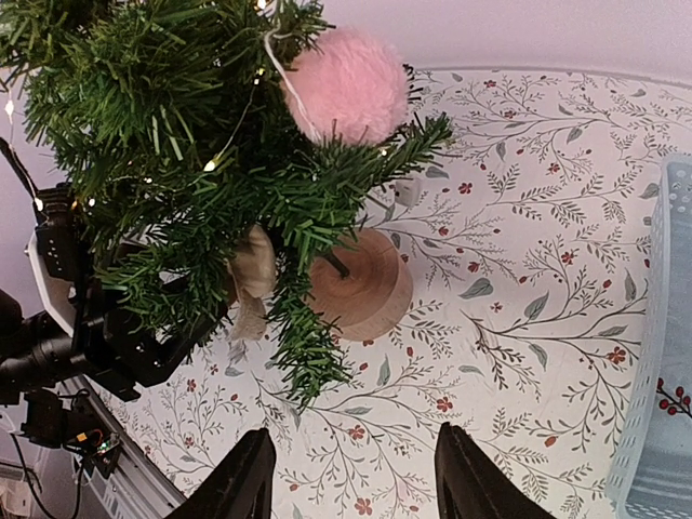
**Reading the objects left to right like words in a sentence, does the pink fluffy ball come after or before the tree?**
after

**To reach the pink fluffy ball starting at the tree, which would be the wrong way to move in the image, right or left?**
left

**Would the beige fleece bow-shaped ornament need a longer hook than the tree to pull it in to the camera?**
yes

